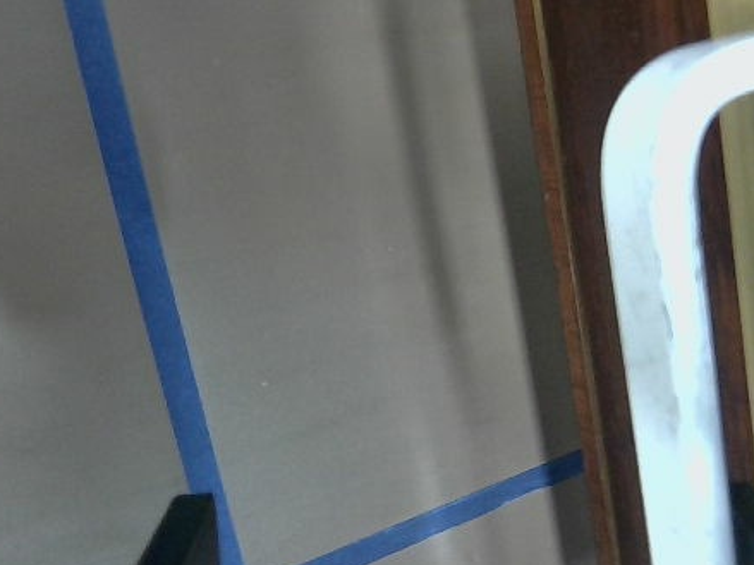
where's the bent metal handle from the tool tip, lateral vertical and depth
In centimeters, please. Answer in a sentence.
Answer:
The move that takes the tool tip to the bent metal handle, in its own frame, is 3.1cm to the right, 7.9cm up and 2.8cm back.
